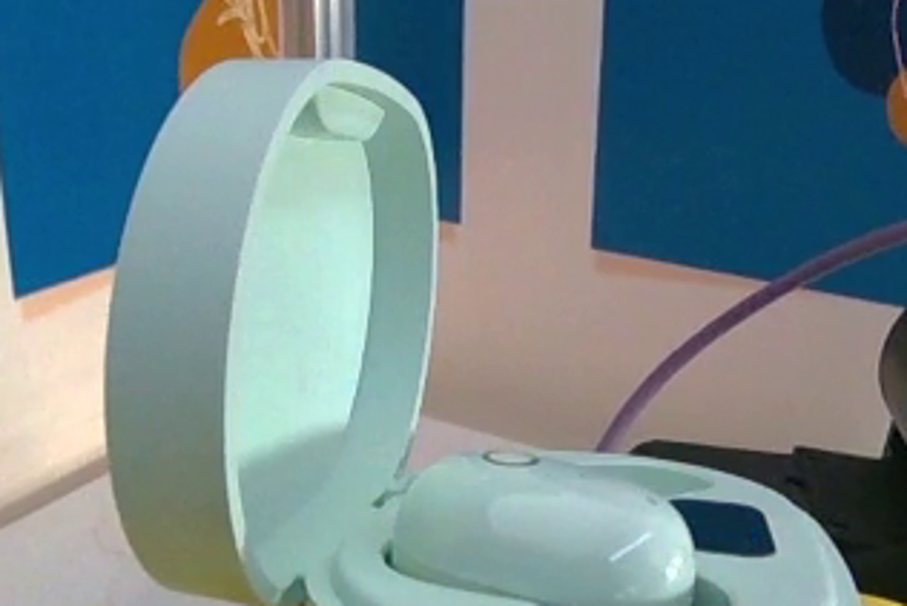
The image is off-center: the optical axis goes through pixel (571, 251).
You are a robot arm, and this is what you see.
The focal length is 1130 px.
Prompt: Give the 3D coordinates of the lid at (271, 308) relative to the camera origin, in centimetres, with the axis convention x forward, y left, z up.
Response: (9.2, 2.5, -0.5)

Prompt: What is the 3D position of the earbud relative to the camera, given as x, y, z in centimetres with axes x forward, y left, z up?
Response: (7.7, 0.1, -1.9)

